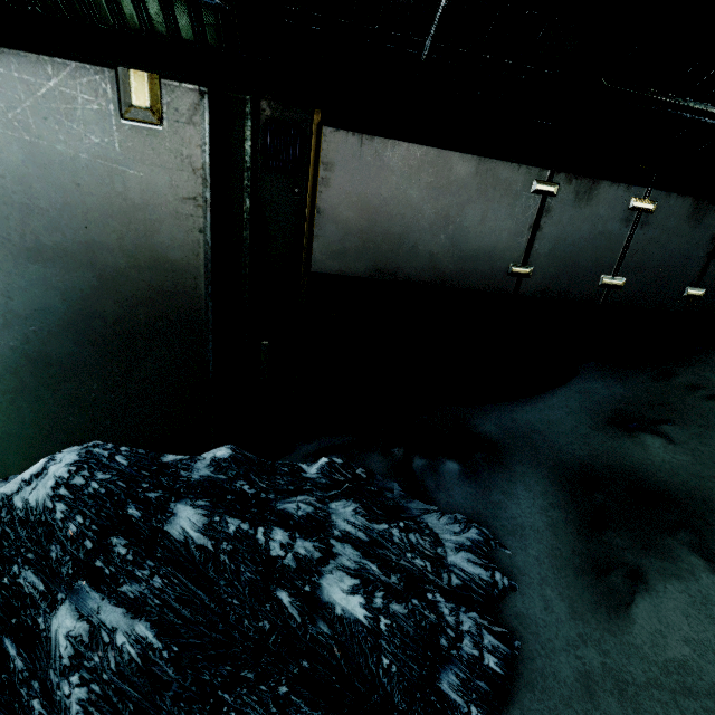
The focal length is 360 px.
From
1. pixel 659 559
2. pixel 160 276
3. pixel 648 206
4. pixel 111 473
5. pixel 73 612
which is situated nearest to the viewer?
pixel 73 612

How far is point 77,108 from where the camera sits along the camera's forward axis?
128 cm

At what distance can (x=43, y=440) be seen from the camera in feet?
5.78

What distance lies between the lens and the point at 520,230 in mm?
1691

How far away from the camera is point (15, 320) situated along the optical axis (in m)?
1.53

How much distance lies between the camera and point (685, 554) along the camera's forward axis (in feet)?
4.10

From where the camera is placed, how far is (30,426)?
1.72m

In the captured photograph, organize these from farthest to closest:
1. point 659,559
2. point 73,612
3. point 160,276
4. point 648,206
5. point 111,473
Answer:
point 648,206
point 160,276
point 659,559
point 111,473
point 73,612

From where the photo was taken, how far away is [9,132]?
128cm

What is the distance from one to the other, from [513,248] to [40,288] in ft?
6.89

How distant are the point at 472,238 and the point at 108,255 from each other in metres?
1.58

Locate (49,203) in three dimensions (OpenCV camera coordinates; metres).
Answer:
(-1.19, -0.59, 1.38)

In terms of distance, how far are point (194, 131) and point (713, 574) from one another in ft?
7.89

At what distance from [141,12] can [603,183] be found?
191 centimetres

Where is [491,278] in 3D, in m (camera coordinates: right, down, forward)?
(0.66, -0.39, 1.76)

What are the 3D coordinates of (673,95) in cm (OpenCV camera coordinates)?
(116, -96, 131)

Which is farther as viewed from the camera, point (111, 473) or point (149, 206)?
point (149, 206)

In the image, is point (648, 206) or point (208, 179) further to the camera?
point (648, 206)

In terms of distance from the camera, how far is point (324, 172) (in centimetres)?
148

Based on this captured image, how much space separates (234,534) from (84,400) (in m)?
1.19

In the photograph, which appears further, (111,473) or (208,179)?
(208,179)

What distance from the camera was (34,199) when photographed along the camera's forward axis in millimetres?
1371

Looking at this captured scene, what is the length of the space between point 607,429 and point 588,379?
0.45 meters
